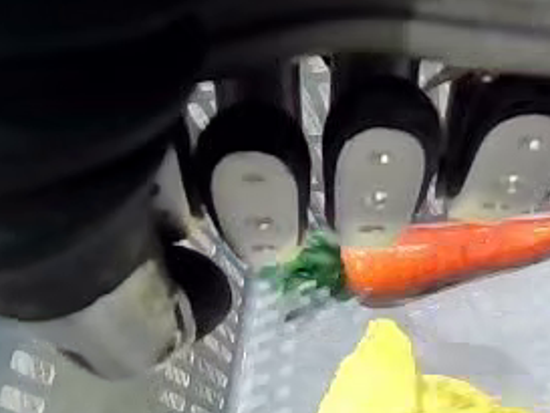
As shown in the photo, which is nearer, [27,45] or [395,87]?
[27,45]

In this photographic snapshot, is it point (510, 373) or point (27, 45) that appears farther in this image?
point (510, 373)

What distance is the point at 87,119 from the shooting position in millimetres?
54

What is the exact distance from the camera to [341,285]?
1.301ft

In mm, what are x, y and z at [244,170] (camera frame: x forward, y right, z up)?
(89, -4, 5)

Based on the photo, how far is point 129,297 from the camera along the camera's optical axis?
0.259ft

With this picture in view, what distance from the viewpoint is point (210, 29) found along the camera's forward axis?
0.07m

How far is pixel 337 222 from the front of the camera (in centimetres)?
10.3

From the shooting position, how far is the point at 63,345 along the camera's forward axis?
0.08 metres

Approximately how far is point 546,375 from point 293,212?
277mm

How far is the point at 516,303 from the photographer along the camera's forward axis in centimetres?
35.1

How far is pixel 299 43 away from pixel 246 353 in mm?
329

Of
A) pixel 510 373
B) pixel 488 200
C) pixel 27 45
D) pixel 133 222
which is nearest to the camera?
pixel 27 45

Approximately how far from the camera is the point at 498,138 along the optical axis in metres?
0.09

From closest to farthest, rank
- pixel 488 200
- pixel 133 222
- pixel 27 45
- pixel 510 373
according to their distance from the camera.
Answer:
pixel 27 45 → pixel 133 222 → pixel 488 200 → pixel 510 373

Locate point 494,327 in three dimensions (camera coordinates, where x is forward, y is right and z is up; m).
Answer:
(0.349, 0.128, -0.070)

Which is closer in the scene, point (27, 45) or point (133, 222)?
point (27, 45)

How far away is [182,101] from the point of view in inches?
2.52

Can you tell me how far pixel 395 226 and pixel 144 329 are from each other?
45mm

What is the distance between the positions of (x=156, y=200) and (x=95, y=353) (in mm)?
27

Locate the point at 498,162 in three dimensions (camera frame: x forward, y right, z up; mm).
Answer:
(91, 33, 6)

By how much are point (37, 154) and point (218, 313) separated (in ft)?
0.19
